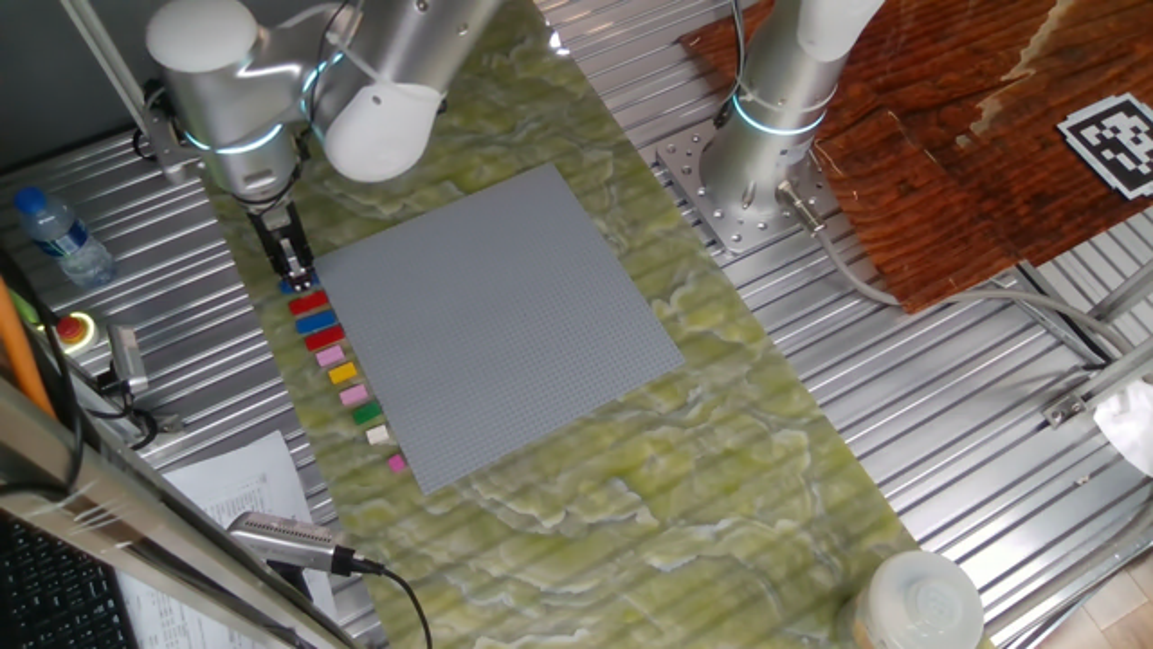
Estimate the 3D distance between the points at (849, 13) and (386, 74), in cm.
51.7
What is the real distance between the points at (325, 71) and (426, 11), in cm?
14.0
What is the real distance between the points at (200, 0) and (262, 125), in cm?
13.5
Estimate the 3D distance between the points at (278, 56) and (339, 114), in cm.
8.1
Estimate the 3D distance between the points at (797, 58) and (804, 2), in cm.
8.8
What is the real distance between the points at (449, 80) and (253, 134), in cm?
22.4
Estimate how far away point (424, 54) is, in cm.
71.6
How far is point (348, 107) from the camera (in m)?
0.749
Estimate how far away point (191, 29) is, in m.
0.716
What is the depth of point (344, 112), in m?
0.751
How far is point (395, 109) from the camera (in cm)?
74.7
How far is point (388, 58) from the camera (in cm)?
72.0
